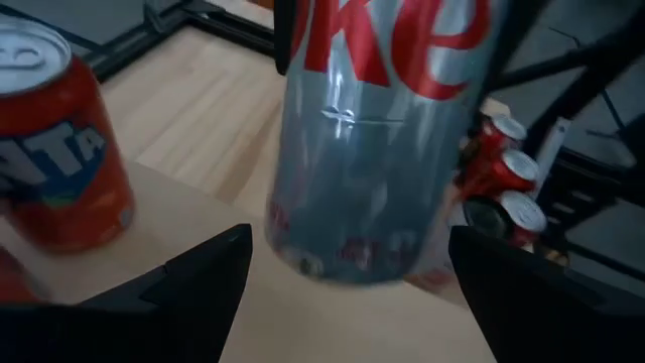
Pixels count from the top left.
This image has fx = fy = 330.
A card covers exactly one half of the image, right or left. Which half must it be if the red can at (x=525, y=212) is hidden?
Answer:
right
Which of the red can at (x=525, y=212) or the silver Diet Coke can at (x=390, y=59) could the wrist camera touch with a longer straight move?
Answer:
the red can
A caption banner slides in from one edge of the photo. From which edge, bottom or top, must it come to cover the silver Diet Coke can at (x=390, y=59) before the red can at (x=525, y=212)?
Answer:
top
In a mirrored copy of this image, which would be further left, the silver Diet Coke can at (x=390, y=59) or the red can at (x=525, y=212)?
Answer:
the red can
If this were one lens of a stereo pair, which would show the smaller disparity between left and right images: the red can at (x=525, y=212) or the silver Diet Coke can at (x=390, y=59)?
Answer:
the red can
